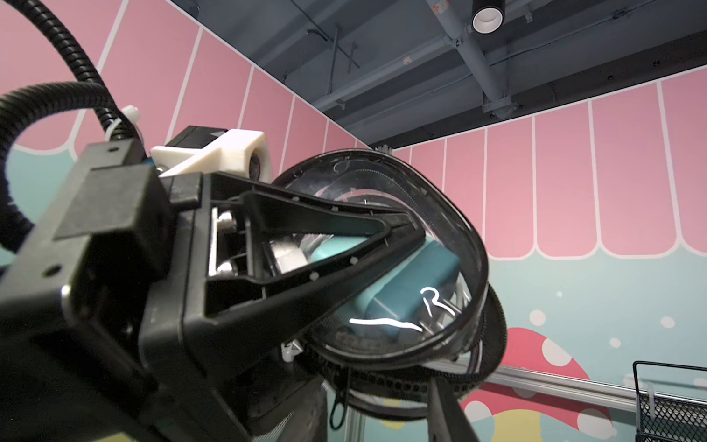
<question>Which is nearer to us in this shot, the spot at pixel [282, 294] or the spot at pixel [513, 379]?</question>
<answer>The spot at pixel [282, 294].</answer>
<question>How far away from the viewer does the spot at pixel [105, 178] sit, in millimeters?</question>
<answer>Approx. 86 millimeters.</answer>
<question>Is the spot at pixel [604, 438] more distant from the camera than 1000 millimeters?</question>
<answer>No.</answer>
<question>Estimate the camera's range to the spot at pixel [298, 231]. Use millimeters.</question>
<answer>Approx. 121 millimeters.</answer>
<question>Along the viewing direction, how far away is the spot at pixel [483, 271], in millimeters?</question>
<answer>Approx. 103 millimeters.</answer>
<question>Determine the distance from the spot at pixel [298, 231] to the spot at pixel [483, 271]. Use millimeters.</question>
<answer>Approx. 69 millimeters.</answer>
